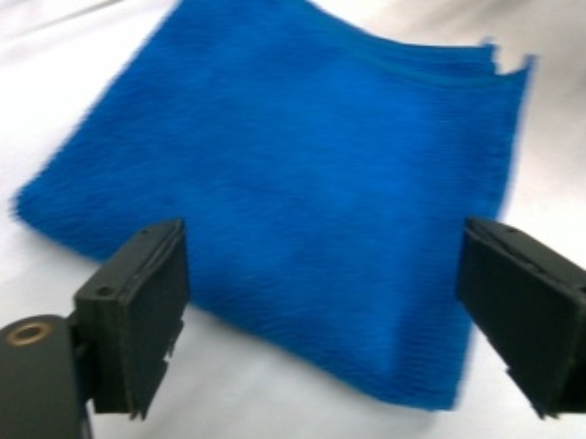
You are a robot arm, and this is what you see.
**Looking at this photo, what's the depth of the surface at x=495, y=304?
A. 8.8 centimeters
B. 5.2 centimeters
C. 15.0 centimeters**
A. 8.8 centimeters

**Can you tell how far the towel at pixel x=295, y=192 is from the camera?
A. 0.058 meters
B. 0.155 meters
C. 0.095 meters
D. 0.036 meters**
B. 0.155 meters

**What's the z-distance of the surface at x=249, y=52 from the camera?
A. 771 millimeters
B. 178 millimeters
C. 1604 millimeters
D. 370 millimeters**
B. 178 millimeters

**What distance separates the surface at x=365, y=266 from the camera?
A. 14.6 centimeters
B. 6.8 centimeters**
A. 14.6 centimeters

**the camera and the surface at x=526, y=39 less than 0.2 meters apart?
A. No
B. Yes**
A. No

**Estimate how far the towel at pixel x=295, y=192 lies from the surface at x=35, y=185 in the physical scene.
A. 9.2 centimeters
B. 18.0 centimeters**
A. 9.2 centimeters

